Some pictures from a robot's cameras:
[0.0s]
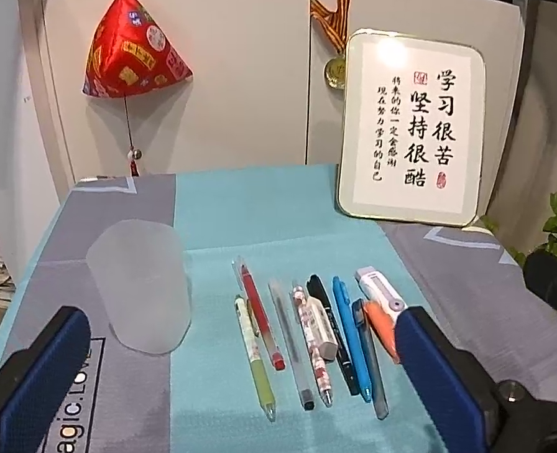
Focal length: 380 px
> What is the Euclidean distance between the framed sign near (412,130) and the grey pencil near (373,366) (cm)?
29.7
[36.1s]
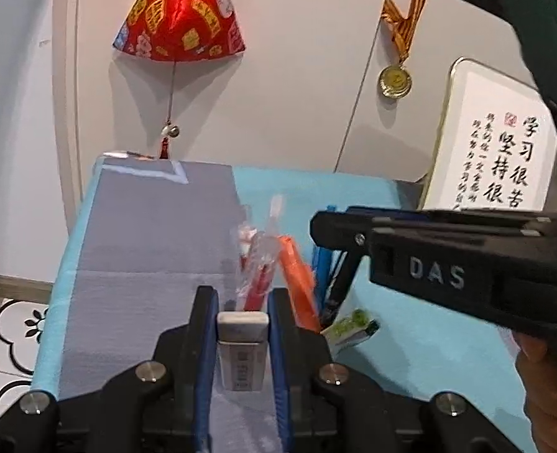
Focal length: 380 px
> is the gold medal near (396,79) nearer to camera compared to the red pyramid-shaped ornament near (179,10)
Nope.
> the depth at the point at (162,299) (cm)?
30.7
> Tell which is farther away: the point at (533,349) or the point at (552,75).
point at (533,349)
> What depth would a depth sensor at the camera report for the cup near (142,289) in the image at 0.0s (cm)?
25.9
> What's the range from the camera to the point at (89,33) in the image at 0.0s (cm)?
58.9
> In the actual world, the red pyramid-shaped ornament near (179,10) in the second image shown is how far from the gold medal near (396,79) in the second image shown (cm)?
42.6
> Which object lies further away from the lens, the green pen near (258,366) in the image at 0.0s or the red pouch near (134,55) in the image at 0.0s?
red pouch
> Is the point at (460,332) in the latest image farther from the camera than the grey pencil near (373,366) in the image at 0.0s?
Yep.
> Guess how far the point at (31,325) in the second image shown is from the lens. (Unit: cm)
75.2
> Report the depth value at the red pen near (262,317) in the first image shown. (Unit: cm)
34.2
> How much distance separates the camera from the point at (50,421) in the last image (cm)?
5.8
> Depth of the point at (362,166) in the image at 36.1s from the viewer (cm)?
78.4
